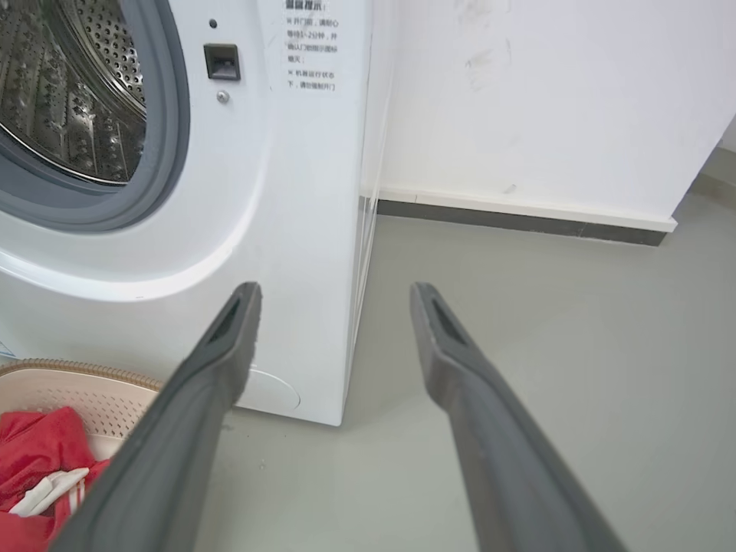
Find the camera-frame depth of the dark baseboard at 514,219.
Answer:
around 94.8 cm
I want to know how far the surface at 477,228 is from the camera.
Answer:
around 97.2 cm
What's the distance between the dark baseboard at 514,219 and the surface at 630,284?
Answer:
around 27.4 cm
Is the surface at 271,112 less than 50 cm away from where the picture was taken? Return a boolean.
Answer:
true
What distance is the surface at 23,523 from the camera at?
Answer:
around 35.0 cm
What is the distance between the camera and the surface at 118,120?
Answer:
around 60.6 cm
